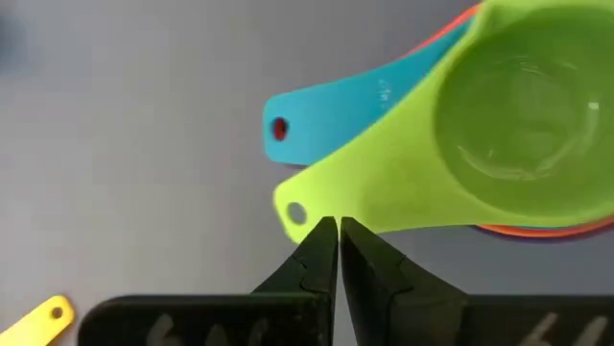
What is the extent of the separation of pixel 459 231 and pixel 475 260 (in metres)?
0.017

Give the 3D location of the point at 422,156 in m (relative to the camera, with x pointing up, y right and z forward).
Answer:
(0.007, 0.039, 0.106)

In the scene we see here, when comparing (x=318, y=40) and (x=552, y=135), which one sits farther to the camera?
(x=318, y=40)

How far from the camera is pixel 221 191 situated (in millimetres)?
205

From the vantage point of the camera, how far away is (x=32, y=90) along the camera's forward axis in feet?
0.830

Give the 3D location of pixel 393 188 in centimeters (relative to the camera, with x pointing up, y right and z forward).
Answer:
(-0.5, 3.0, 11.1)

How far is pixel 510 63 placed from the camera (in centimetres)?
10.4

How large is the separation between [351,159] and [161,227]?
0.560ft

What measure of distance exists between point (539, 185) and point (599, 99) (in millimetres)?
31

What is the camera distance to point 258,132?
0.624 ft

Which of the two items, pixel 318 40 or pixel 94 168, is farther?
pixel 94 168

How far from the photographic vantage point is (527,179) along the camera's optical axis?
11.0cm

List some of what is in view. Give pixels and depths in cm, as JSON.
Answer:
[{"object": "green cup", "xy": [499, 106], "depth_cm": 10.9}, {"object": "green handle", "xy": [335, 196], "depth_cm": 12.2}]

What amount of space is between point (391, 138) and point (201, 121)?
0.456 ft

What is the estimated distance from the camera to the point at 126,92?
221 millimetres

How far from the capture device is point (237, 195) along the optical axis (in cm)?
20.1

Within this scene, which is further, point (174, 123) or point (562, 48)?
point (174, 123)

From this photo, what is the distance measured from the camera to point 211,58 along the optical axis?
195 mm
